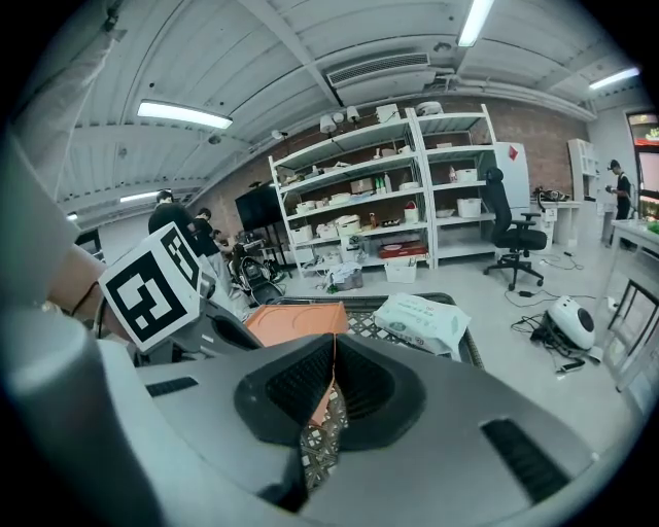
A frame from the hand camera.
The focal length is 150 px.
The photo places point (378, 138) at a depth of 5.9 ft.
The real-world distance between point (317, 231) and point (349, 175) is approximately 3.1 ft.
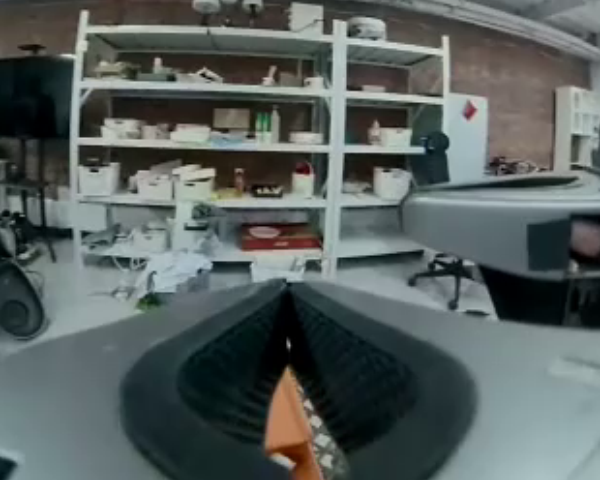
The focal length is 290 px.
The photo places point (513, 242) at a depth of 0.4 ft.
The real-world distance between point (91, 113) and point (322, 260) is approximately 8.0 ft.
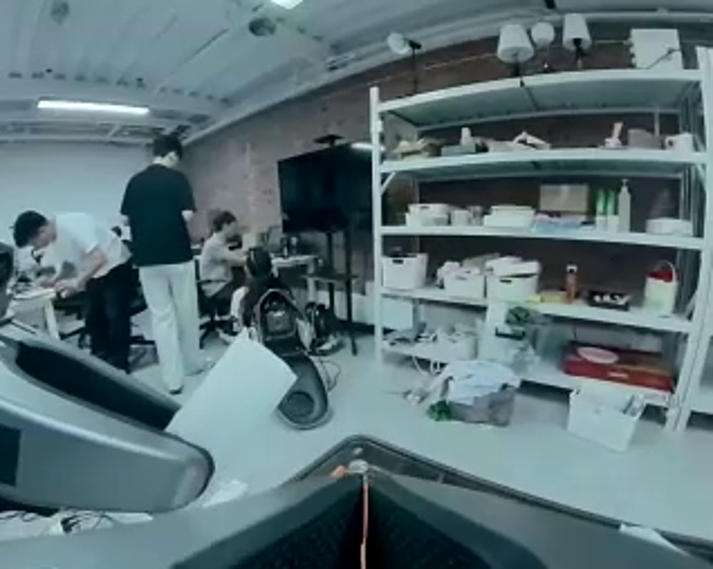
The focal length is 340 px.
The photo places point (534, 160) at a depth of 5.6 ft.
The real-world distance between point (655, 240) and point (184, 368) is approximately 10.5 ft.
